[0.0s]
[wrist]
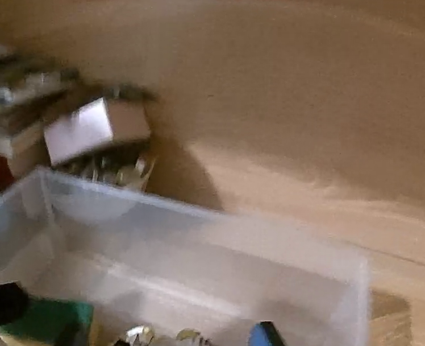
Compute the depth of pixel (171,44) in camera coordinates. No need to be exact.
0.30 metres
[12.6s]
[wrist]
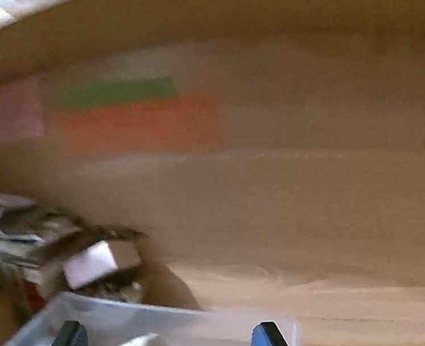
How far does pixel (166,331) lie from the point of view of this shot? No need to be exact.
0.32 metres
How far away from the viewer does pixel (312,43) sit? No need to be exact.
0.34 metres
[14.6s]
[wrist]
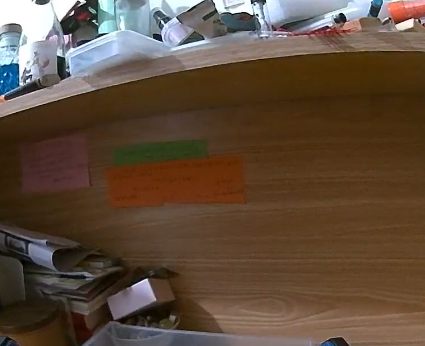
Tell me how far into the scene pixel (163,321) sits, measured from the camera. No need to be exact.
0.43 metres
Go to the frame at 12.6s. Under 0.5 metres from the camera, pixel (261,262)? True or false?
true
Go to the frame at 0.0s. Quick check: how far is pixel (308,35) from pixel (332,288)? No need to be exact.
0.19 metres
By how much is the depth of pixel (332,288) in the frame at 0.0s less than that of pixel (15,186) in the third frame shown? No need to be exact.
0.34 metres
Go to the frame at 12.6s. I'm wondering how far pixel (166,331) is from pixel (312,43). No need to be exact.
0.33 metres
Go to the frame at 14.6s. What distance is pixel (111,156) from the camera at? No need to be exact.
0.51 metres
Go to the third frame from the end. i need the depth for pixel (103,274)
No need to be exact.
0.26 metres
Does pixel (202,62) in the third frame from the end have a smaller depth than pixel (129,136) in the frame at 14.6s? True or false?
true
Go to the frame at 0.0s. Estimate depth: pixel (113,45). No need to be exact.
0.31 metres
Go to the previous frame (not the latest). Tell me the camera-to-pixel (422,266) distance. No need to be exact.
0.36 metres
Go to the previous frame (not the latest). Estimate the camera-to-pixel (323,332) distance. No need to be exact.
0.38 metres
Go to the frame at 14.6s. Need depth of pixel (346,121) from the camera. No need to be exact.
0.42 metres
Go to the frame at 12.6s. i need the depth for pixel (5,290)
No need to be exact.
0.30 metres
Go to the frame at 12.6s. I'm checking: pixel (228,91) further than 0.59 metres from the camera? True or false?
false
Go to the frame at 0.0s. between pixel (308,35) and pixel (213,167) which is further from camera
pixel (213,167)
